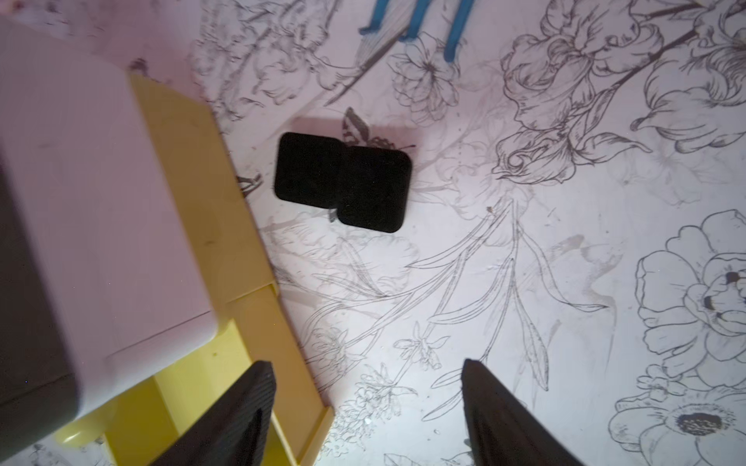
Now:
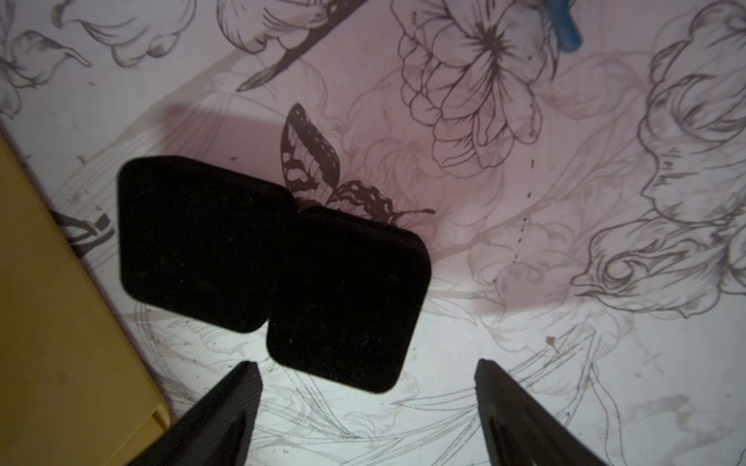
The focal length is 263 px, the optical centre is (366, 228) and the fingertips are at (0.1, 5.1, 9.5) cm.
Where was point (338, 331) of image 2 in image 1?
[369, 195]
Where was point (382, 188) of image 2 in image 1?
[389, 138]
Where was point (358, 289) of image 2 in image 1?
[377, 172]
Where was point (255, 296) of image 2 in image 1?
[331, 184]
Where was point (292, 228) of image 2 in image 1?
[348, 150]
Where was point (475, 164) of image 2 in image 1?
[431, 119]
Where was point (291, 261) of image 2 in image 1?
[347, 164]
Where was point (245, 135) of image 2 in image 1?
[326, 125]
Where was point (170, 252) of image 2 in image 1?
[296, 168]
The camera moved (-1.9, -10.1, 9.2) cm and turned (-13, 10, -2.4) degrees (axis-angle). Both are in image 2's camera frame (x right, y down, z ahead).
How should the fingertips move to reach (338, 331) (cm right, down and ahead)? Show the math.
In image 1: (369, 195)
Lens distortion: small
Corrected for the turn = (369, 195) rotated by (13, -10, 2.4) degrees = (324, 130)
Parallax in y = 130 - 331 = -201 px
Pixels from centre = 130 - 228 = -98 px
Depth = (focal length · move down - pixels from centre · move ahead) / parallax = (263 · (-10.1) - (-98) · 9.2) / (-201) = (-2656.3 - (-901.6)) / (-201) = -1754.7 / (-201) = 8.7 cm
Right of the camera ≈ -0.9 cm
Down from the camera ≈ 3.2 cm
From the fingertips = (right, down, depth) - fingertips = (-0.9, 3.2, 8.7) - (0.1, 5.1, 9.5) = (-1.0, -1.9, -0.8) cm
Between the fingers? no
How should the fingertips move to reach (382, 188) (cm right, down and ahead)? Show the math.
In image 1: (389, 138)
Lens distortion: small
Corrected for the turn = (389, 138) rotated by (13, -10, 2.4) degrees = (348, 65)
Parallax in y = 65 - 188 = -123 px
Pixels from centre = 65 - 228 = -163 px
Depth = (focal length · move down - pixels from centre · move ahead) / parallax = (263 · (-10.1) - (-163) · 9.2) / (-123) = (-2656.3 - (-1499.6)) / (-123) = -1156.7 / (-123) = 9.4 cm
Right of the camera = (x - centre x) · depth / focal length = (382 - 366) · 9.4 / 263 = 0.6 cm
Down from the camera = (y - centre y) · depth / focal length = (188 - 228) · 9.4 / 263 = -1.4 cm
From the fingertips = (right, down, depth) - fingertips = (0.6, -1.4, 9.4) - (0.1, 5.1, 9.5) = (0.5, -6.5, -0.1) cm
Between the fingers? no
